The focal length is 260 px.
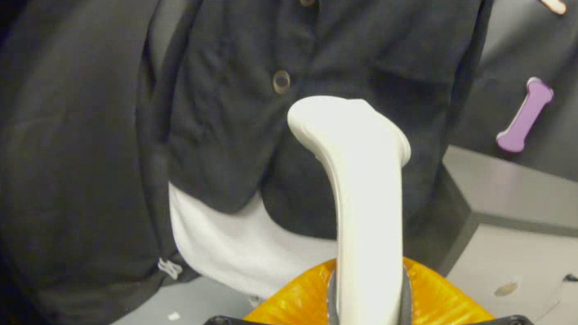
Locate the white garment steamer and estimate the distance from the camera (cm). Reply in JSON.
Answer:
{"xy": [358, 200], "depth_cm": 11.7}

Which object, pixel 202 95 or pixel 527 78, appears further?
pixel 527 78

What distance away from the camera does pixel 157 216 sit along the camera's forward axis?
1.049 metres

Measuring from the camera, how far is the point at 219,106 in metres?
0.317

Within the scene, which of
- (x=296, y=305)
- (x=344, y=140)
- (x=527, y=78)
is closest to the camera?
(x=296, y=305)

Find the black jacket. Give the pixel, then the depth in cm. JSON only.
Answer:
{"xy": [334, 45], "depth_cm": 26.8}

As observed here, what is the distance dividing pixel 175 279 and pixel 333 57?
4.822ft

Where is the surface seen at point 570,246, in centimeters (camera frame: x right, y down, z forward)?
(32.3, 13.0, 16.0)

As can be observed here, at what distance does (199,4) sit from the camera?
30.2cm

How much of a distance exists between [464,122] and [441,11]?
1.936ft

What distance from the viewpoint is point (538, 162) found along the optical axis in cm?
61.9

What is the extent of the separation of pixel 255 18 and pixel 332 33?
105 millimetres

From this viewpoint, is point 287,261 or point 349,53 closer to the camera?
point 349,53

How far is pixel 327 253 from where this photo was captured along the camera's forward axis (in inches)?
12.77

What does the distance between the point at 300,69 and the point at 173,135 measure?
199 millimetres

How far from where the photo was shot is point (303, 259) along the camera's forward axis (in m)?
0.332

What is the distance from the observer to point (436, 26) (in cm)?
23.4

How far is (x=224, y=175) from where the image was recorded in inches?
12.73

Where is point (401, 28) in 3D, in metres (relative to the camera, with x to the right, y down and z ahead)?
(0.117, -0.179, 0.246)
